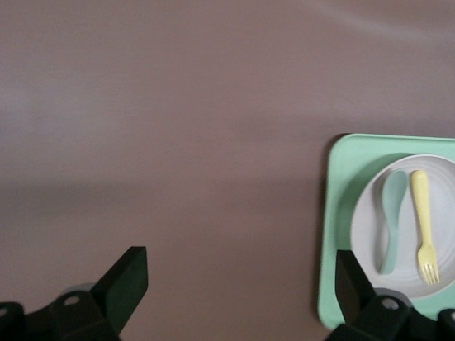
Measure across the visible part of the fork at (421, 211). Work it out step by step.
Physical size: about 16.0 cm
Opposite edges: (417, 170), (430, 284)
Apparent size = sqrt((430 - 417)^2 + (284 - 170)^2) = 115 px
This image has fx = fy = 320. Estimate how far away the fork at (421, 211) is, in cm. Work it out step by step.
Distance from the camera = focal length * physical size / apparent size = 320 * 16.0 / 115 = 44.5 cm
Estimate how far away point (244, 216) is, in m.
0.396
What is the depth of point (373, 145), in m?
0.418
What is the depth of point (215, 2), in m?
0.368
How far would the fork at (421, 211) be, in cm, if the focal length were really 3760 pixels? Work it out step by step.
Distance from the camera = focal length * physical size / apparent size = 3760 * 16.0 / 115 = 523.1 cm
